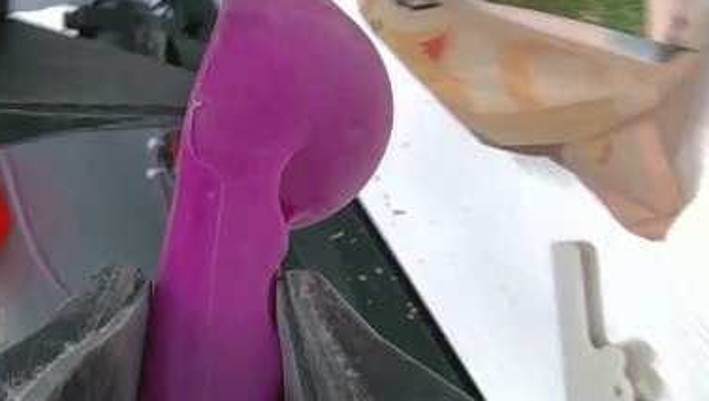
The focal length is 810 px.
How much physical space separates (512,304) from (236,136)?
13.81 inches

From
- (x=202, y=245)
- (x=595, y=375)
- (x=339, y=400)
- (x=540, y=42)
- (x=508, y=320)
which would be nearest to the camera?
(x=339, y=400)

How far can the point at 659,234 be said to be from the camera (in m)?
0.432

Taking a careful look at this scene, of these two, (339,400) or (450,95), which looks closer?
(339,400)

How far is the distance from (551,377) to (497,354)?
0.035 m

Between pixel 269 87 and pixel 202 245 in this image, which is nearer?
pixel 202 245

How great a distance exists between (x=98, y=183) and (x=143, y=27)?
282 mm

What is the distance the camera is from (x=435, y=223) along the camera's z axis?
52.4 centimetres

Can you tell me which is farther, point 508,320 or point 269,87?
point 508,320

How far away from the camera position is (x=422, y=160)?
0.530 metres

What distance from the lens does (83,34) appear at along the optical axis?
0.530 meters

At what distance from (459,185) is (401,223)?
1.97 inches

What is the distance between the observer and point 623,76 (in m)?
0.319

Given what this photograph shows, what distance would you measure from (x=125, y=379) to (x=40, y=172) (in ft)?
2.742

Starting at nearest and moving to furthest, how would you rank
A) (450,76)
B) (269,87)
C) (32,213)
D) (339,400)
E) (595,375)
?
1. (339,400)
2. (269,87)
3. (450,76)
4. (595,375)
5. (32,213)

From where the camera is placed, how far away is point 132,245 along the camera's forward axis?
2.430ft

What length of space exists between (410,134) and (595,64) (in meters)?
0.225

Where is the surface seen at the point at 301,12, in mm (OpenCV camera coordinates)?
(-12, -43, 184)

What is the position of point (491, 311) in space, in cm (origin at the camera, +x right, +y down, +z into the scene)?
(7.8, 6.5, 49.7)

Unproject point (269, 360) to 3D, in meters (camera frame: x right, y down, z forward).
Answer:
(-0.013, 0.024, 0.123)

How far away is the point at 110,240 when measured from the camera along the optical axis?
76.8cm

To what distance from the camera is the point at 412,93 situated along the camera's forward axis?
534mm

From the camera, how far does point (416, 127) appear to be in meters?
0.533
